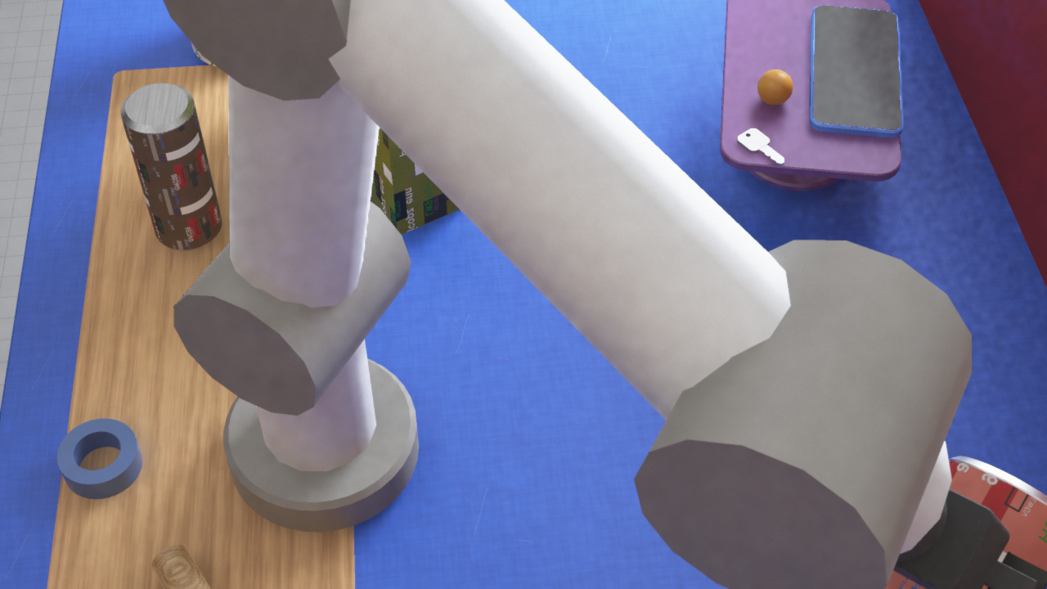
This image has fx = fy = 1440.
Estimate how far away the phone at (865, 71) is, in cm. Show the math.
Physical size ~ 7.1 cm
Endpoints: (810, 70), (900, 72)
Size in the image = sqrt((900 - 810)**2 + (72 - 70)**2) = 90 px
Depth = focal length * physical size / size in the image = 1440 * 7.1 / 90 = 113.6 cm
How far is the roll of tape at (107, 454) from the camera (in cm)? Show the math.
Physical size ~ 5.3 cm
Endpoints: (62, 473), (137, 443)
Size in the image = sqrt((137 - 62)**2 + (473 - 443)**2) = 81 px
Depth = focal length * physical size / size in the image = 1440 * 5.3 / 81 = 94.2 cm
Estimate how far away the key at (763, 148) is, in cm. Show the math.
Physical size ~ 3.9 cm
Endpoints: (743, 133), (783, 164)
Size in the image = sqrt((783 - 743)**2 + (164 - 133)**2) = 51 px
Depth = focal length * physical size / size in the image = 1440 * 3.9 / 51 = 110.1 cm
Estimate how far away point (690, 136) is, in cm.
121.4
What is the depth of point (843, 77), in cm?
112.0
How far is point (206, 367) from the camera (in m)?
0.878
